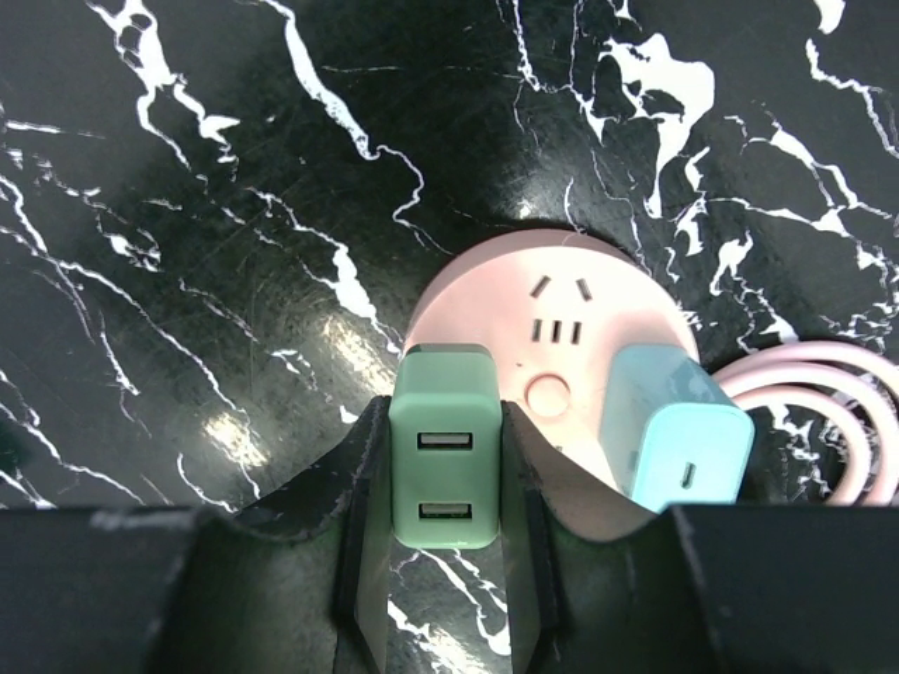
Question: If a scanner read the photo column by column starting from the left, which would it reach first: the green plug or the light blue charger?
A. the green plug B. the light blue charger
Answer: A. the green plug

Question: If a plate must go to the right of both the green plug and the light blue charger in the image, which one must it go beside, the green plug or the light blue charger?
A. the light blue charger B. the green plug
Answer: A. the light blue charger

